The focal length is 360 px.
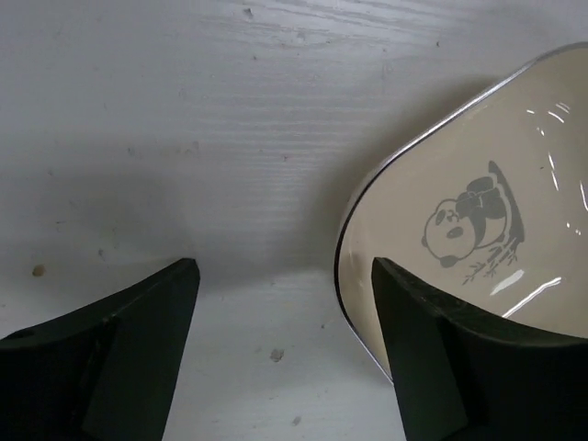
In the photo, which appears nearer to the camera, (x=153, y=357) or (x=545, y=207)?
(x=153, y=357)

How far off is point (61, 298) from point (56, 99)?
78 mm

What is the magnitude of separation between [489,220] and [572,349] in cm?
14.5

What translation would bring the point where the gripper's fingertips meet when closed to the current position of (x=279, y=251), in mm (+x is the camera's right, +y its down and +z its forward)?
(-2, -5, 8)

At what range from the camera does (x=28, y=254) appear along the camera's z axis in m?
0.138

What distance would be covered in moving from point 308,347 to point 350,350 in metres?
0.023

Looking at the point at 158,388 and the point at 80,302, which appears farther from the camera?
the point at 80,302

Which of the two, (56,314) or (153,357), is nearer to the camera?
(153,357)

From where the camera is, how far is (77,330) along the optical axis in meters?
0.075

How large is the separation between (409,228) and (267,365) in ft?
0.312

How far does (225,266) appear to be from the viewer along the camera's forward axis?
155mm

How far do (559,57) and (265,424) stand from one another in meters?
0.223

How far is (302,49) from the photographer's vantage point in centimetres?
13.4

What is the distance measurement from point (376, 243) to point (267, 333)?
66 mm

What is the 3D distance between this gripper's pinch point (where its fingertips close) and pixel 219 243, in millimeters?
28

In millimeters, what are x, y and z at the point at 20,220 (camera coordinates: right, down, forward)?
(-104, -2, 133)

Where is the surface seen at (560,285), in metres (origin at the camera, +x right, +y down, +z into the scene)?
(0.147, 0.033, 0.197)

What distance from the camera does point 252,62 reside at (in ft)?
0.432

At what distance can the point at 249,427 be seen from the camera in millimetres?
187

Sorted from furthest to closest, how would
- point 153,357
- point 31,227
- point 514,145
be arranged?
point 514,145 → point 31,227 → point 153,357

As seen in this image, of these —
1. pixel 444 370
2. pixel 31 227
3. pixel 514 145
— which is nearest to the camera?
pixel 444 370

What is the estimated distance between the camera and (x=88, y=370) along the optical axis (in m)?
0.072

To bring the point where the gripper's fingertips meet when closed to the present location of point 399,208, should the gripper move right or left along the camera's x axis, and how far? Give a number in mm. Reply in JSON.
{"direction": "right", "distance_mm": 52}

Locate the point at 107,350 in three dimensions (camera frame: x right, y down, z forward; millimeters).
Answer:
(-42, 28, 79)

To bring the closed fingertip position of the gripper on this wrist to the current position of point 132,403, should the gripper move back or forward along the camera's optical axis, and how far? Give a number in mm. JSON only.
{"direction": "back", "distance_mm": 58}

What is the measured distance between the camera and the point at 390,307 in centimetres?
12.2

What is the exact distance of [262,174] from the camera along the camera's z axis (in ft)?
0.477
